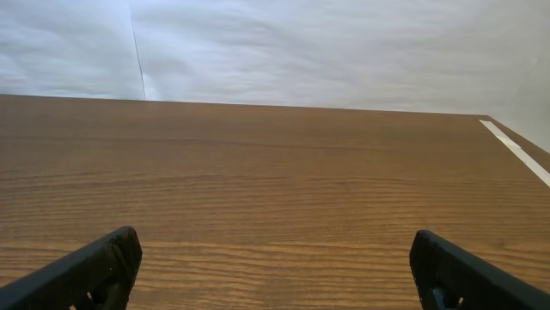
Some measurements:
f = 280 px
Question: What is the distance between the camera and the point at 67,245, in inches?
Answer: About 11.5 inches from the camera.

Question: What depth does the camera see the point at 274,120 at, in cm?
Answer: Close to 57.4 centimeters.

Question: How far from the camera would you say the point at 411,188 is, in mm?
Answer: 414 millimeters, roughly.

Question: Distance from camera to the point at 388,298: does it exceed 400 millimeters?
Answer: no

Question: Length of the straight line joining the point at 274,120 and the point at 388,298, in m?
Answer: Straight line: 0.388 meters.

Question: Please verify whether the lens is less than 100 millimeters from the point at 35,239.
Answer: no

